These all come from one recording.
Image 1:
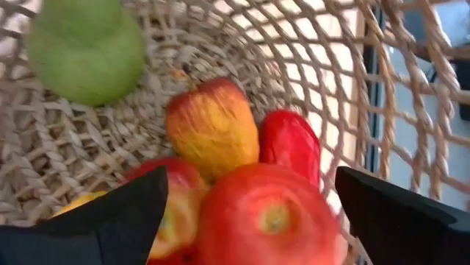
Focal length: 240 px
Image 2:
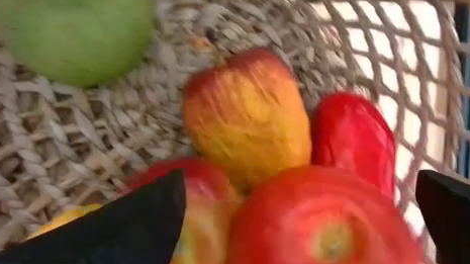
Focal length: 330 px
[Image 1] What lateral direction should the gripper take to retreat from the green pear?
Right
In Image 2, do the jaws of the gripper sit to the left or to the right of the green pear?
Right
